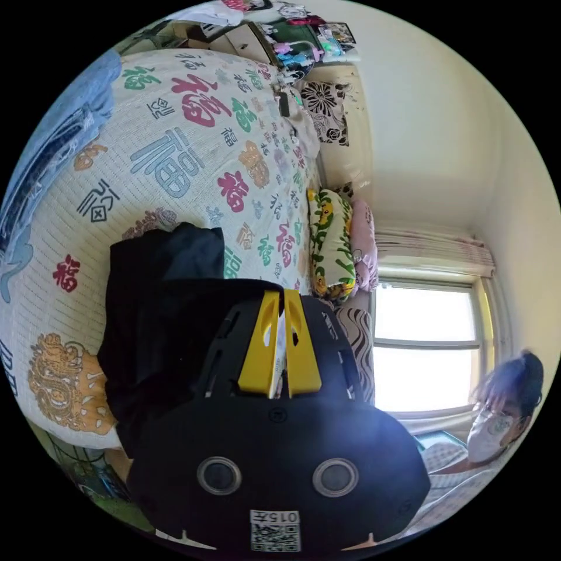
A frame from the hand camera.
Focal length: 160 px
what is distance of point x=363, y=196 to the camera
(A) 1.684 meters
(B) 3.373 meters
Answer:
(A)
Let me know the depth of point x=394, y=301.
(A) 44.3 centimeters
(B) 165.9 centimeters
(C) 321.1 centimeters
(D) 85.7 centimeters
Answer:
(B)
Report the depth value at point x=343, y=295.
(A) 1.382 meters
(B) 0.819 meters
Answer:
(A)
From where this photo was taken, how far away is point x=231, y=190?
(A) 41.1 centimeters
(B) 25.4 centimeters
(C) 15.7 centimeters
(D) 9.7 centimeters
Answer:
(A)
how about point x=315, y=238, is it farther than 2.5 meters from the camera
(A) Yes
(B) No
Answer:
(B)
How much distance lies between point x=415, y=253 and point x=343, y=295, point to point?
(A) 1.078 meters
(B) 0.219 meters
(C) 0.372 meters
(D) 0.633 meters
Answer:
(A)
